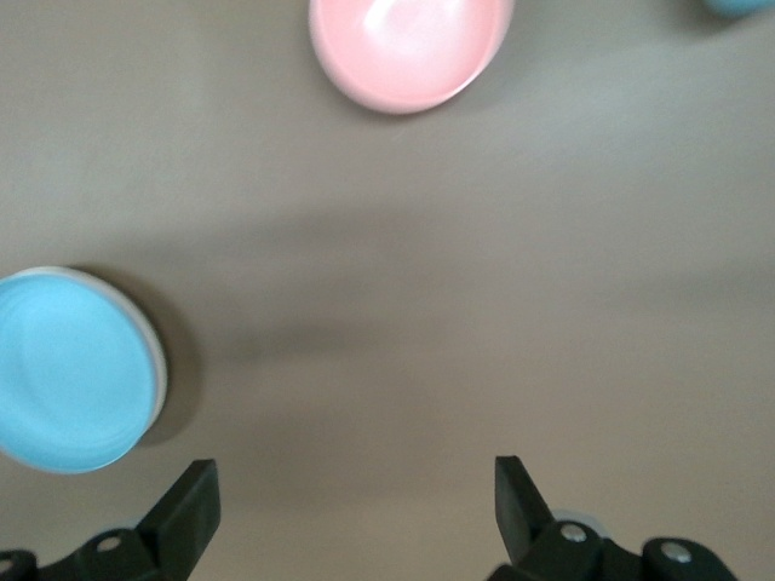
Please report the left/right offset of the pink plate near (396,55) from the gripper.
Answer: right by 1.8 centimetres
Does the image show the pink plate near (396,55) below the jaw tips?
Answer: no
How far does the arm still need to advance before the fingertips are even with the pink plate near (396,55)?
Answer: 23.6 centimetres
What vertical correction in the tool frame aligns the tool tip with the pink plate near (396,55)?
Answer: up by 22.4 centimetres
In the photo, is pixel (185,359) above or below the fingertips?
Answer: above
